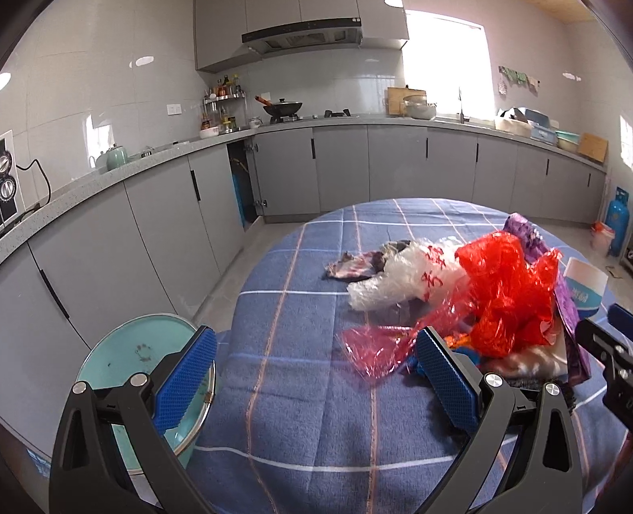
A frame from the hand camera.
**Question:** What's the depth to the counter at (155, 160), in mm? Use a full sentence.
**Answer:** Looking through the camera, the counter at (155, 160) is about 686 millimetres away.

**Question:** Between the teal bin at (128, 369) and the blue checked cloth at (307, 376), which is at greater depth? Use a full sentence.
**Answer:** Of the teal bin at (128, 369) and the blue checked cloth at (307, 376), the camera is farther from the teal bin.

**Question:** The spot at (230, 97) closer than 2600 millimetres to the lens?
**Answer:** yes

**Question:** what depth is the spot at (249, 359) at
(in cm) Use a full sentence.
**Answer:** Along the camera's viewing axis, the spot at (249, 359) is 19.1 centimetres out.

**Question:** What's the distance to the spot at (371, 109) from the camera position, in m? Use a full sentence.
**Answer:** From the viewpoint of this photo, the spot at (371, 109) is 1.857 metres away.

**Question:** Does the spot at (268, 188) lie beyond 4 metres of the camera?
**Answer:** no

